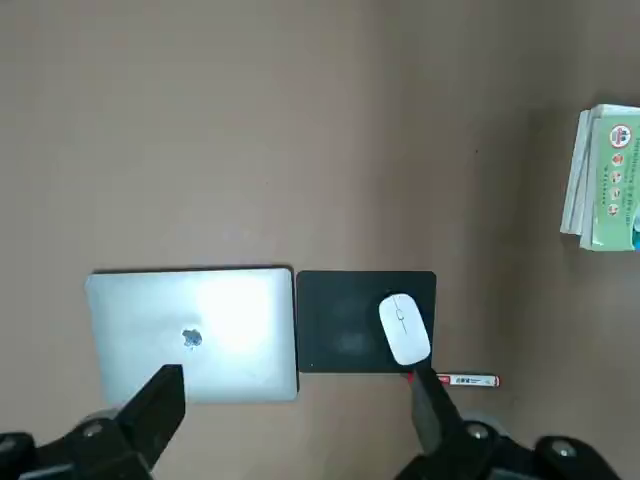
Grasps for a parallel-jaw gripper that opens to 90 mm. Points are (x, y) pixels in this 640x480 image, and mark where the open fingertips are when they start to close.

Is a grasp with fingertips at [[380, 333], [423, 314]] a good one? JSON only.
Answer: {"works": true}

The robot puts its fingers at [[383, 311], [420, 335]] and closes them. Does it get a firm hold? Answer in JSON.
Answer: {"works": false, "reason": "too_narrow"}

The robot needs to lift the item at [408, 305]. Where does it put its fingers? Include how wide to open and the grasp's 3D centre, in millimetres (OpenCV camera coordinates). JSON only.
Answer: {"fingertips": [[378, 334], [427, 317]], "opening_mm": 77, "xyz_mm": [122, 121, 584]}

